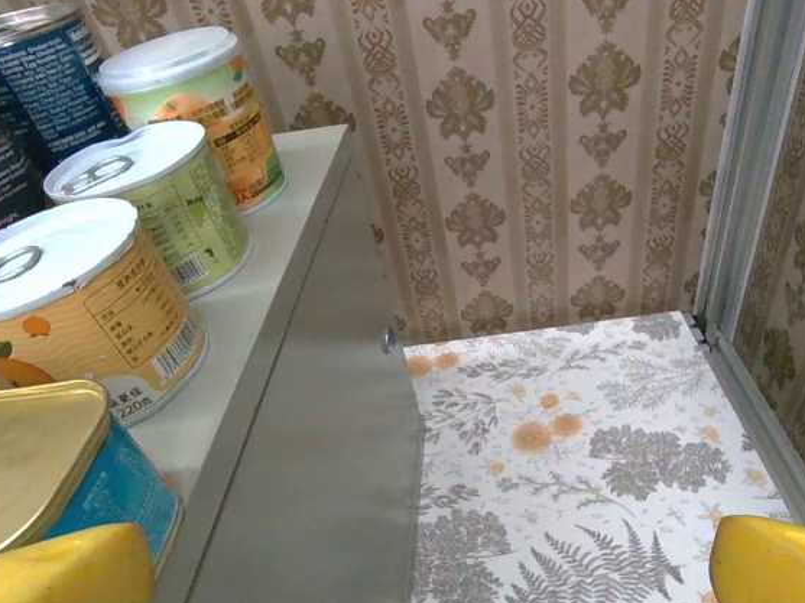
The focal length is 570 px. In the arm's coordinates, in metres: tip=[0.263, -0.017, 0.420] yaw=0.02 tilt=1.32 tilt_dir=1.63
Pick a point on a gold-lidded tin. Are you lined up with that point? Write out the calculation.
Gold-lidded tin: at (31, 488)
Spot straight below the gripper: below the image
Gap right in the image: about -0.098 m
Gap up in the image: about 0.031 m
Image right, in the arm's axes = (cos(yaw), sin(yaw)) = (cos(0.02), sin(0.02)) = (1.000, 0.020)
Image up, in the arm's axes = (-sin(yaw), cos(yaw)) = (-0.020, 1.000)
Move = gap right * image right + gap up * image up = -0.098 * (1.000, 0.020) + 0.031 * (-0.020, 1.000) = (-0.099, 0.029) m
Target = tip + move = (0.263, -0.017) + (-0.099, 0.029) = (0.164, 0.012) m
Distance to move = sqrt((-0.099)^2 + 0.029^2) = 0.103 m
Lined up (within 0.02 m)? 0.103 >= 0.02, so no
